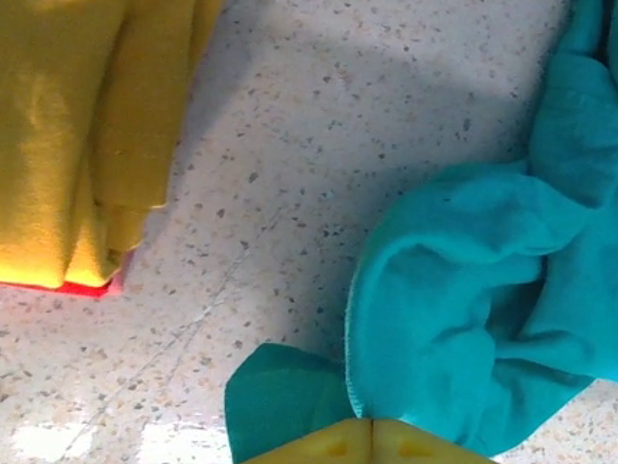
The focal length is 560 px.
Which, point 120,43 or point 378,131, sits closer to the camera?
point 120,43

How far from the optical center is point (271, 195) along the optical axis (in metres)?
0.227

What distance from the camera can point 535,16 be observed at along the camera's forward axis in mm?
241

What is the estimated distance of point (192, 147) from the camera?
220 millimetres

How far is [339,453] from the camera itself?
3.12 inches

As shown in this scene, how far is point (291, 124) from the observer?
0.226 m

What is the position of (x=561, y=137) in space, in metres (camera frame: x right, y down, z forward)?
(0.105, -0.040, 0.226)

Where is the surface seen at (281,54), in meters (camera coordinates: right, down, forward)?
(-0.010, -0.069, 0.222)

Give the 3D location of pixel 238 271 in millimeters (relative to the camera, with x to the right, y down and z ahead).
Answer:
(-28, 16, 228)

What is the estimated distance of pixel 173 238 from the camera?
8.73 inches

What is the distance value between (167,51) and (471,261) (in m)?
0.122

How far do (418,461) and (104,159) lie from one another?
0.416 ft

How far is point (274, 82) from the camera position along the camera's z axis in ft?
0.732

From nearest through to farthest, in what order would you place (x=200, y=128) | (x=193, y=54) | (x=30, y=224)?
(x=30, y=224) → (x=193, y=54) → (x=200, y=128)

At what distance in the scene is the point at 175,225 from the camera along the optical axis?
0.221 metres

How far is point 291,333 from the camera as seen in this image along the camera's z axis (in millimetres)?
234

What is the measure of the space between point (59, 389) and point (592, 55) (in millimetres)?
257

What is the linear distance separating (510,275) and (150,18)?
0.160 metres

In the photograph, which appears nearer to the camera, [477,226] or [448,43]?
[477,226]

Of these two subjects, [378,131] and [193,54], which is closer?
[193,54]

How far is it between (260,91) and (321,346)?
107 millimetres

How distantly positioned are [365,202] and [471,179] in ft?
0.162

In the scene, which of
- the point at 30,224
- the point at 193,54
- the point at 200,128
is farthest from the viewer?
the point at 200,128
